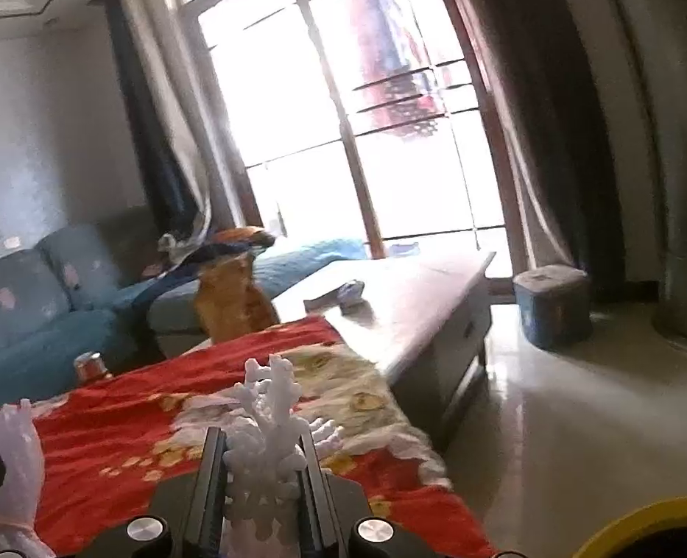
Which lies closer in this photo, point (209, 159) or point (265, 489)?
point (265, 489)

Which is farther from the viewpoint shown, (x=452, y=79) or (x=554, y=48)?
(x=452, y=79)

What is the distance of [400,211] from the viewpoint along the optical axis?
98.47 inches

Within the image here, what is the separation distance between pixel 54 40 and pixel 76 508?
3794 millimetres

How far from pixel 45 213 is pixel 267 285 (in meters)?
2.020

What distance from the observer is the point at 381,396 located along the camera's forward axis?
1.588ft

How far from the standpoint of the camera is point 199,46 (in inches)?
101.16

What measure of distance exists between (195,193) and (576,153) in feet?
6.781

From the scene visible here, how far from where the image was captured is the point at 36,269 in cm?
232.4

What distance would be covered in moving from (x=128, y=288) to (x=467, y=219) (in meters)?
1.995

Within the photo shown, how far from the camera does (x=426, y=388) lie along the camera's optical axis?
1.036 metres

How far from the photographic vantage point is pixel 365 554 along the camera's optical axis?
0.070 meters

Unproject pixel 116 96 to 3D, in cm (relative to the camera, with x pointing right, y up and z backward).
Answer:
(-161.1, 142.6, -288.2)

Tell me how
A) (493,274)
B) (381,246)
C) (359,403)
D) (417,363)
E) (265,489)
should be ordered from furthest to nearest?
1. (381,246)
2. (493,274)
3. (417,363)
4. (359,403)
5. (265,489)

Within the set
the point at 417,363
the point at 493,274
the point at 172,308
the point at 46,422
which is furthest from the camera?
the point at 493,274

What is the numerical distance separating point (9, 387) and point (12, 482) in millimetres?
1858

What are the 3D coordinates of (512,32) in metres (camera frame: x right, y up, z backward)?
(0.707, 0.980, -1.523)

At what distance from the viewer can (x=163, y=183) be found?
2.584 metres

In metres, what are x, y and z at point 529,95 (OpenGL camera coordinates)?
(0.754, 0.729, -1.582)

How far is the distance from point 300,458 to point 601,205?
6.335 ft

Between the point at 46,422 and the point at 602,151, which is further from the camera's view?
the point at 602,151

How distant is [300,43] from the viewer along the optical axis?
2351mm

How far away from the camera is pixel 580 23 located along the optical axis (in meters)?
1.452
